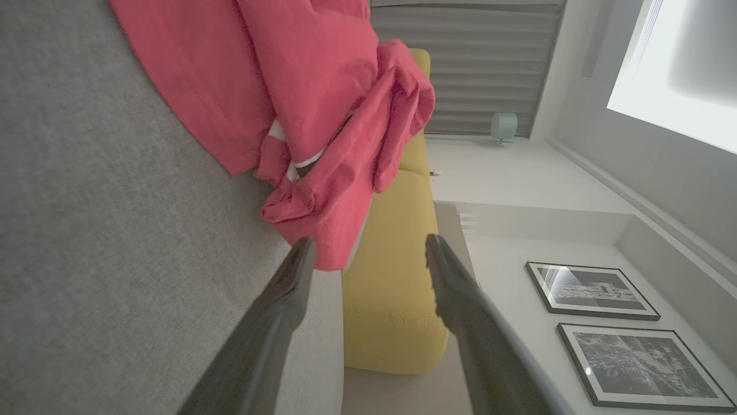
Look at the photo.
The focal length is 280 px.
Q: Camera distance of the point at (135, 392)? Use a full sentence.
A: Along the camera's viewing axis, the point at (135, 392) is 0.12 metres out.
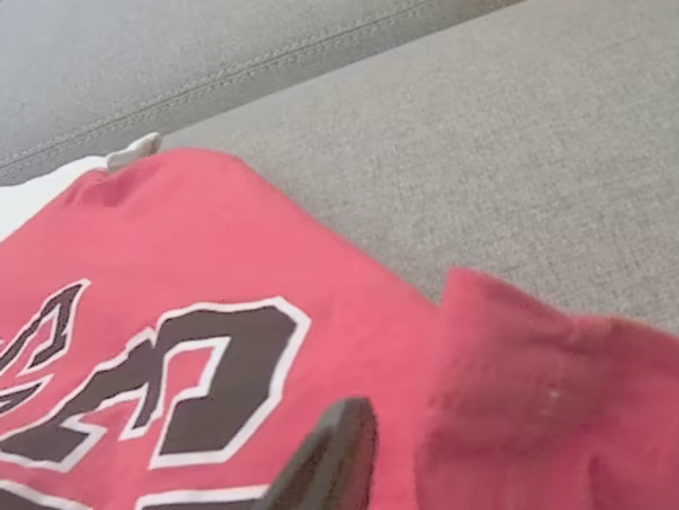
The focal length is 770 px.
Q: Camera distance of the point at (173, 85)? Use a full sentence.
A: Along the camera's viewing axis, the point at (173, 85) is 0.60 metres out.
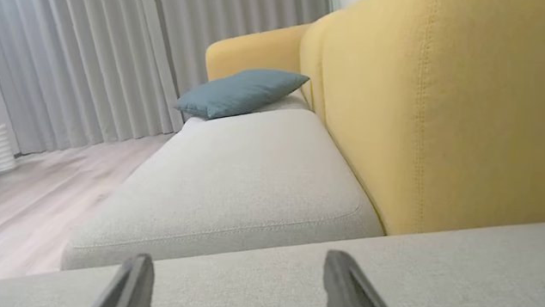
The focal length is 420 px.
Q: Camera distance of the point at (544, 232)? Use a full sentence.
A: Along the camera's viewing axis, the point at (544, 232) is 0.48 metres out.
